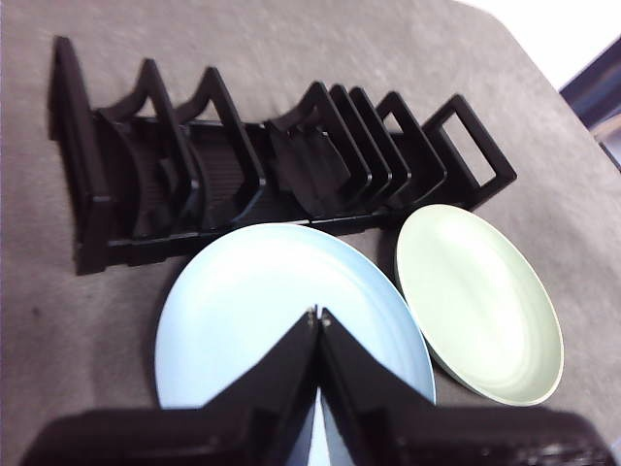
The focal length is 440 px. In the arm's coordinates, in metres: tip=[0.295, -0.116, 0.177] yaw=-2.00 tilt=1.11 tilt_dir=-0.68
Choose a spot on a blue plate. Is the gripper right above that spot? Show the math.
Blue plate: pixel (280, 311)
Where the gripper would land: (184, 453)
Error right in the picture ~ 0.052 m
Error up in the picture ~ 0.101 m
Picture right, in the arm's axes = (cos(yaw), sin(yaw)) = (cos(-2.00), sin(-2.00)) = (-0.416, -0.909)
Picture up, in the arm's axes = (-sin(yaw), cos(yaw)) = (0.909, -0.416)
Move = error right * picture right + error up * picture up = 0.052 * (-0.416, -0.909) + 0.101 * (0.909, -0.416) = (0.070, -0.089) m
Goal = tip + move = (0.295, -0.116) + (0.070, -0.089) = (0.365, -0.205) m
Length of the move = sqrt(0.070**2 + (-0.089)**2) = 0.113 m
Lined up (within 0.02 m)? 0.113 >= 0.02, so no
